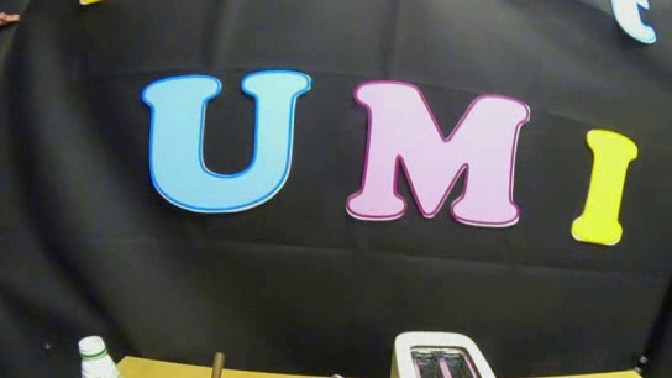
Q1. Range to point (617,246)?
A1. ~30.8 inches

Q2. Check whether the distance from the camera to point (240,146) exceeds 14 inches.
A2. yep

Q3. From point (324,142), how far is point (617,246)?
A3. ~29.2 inches

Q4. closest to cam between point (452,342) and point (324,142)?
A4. point (452,342)

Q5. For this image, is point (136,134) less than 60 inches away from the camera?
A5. yep

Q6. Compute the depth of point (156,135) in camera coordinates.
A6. ~30.3 inches

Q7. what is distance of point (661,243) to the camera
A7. ~30.7 inches

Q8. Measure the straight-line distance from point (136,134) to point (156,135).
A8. ~1.9 inches

